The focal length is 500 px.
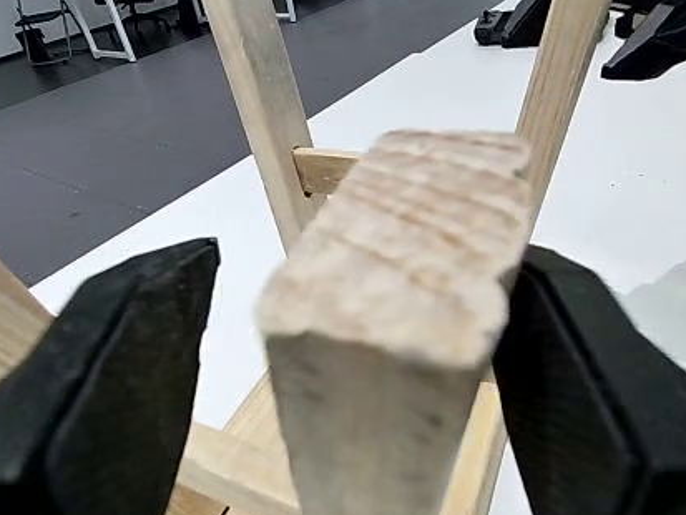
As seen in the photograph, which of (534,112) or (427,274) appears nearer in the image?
(427,274)

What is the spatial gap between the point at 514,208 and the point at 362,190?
0.085 ft

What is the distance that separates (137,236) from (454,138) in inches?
17.45

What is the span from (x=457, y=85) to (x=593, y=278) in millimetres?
680

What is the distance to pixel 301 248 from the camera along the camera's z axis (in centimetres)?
7.7

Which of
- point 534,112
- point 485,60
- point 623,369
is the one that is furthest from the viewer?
point 485,60

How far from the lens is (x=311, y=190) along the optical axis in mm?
224

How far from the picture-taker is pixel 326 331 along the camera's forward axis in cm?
6.5

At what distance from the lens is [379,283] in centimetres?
7.0

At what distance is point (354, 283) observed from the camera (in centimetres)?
7.0

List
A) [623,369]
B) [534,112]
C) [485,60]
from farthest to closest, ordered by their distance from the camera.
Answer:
[485,60], [534,112], [623,369]

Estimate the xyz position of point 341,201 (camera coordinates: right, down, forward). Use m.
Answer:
(0.000, -0.010, 0.086)

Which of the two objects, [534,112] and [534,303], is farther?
[534,112]

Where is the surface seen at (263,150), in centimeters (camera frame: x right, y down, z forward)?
(-3.4, -4.6, 21.5)

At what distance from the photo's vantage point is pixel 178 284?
8.7 centimetres

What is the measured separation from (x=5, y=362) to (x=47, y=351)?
3.11 inches

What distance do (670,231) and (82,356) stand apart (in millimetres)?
414

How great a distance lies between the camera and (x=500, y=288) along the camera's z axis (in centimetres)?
6.5

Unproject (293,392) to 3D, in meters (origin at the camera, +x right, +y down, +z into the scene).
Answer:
(-0.007, 0.019, 0.074)

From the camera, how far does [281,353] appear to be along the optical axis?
6.9 cm

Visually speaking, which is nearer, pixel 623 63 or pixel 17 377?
pixel 17 377

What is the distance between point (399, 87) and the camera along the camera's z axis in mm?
722
